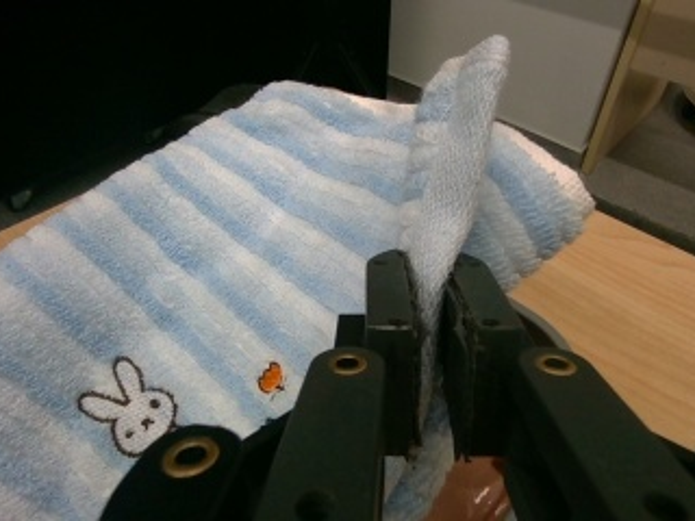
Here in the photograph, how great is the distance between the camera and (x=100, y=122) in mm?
1047

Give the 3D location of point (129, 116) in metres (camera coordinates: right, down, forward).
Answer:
(-0.482, -0.321, 1.080)

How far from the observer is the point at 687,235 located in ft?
3.74

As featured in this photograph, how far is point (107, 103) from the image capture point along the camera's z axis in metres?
1.03

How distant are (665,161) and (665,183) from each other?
0.11 metres

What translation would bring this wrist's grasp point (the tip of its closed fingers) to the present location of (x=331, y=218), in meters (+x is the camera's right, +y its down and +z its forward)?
(-0.022, -0.021, 0.049)

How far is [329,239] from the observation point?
15.2cm

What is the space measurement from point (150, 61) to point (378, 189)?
1.06m

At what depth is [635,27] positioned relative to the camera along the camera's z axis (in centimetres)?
104.1

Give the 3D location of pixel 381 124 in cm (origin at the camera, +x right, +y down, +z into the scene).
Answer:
(1.3, -5.2, 18.0)

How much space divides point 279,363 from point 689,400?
0.24 meters

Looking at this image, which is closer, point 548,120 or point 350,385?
point 350,385

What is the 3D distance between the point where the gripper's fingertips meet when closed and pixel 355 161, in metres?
0.08

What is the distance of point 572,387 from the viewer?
6.2 cm

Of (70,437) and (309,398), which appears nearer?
(309,398)

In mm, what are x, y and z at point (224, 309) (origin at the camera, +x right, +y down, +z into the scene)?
(-35, 14, 139)

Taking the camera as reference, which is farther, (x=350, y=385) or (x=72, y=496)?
(x=72, y=496)

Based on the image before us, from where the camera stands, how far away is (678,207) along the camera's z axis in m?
1.22

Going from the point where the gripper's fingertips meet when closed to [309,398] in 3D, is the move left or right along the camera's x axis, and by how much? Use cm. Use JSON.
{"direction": "left", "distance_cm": 2.2}

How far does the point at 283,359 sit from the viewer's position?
122mm

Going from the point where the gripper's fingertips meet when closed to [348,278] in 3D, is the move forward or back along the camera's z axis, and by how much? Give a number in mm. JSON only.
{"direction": "forward", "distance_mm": 25}

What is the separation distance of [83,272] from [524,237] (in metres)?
0.12

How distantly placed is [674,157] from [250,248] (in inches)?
63.83

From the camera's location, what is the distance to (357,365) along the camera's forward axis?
7.0 centimetres

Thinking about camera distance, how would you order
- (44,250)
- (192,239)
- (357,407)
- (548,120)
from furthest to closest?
(548,120)
(192,239)
(44,250)
(357,407)

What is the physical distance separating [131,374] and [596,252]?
30.5cm

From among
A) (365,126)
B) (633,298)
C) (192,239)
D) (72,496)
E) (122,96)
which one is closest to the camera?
(72,496)
